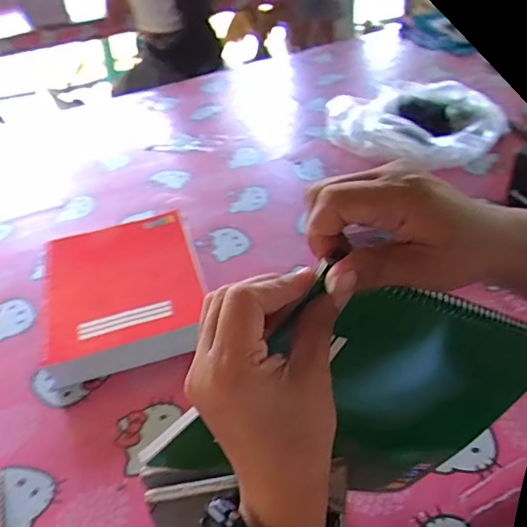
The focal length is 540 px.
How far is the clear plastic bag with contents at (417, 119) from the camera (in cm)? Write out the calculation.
Edge pixels: (324, 132), (508, 121)
Real size ≈ 35.1 cm
Apparent size = √((508 - 324)² + (132 - 121)²) = 184 px
Distance = focal length × real size / apparent size = 540 × 35.1 / 184 = 103.0 cm
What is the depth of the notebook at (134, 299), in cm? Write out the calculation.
Edge pixels: (45, 318), (202, 279)
Real size ≈ 21.7 cm
Apparent size = √((202 - 45)² + (318 - 279)²) = 162 px
Distance = focal length × real size / apparent size = 540 × 21.7 / 162 = 72.3 cm
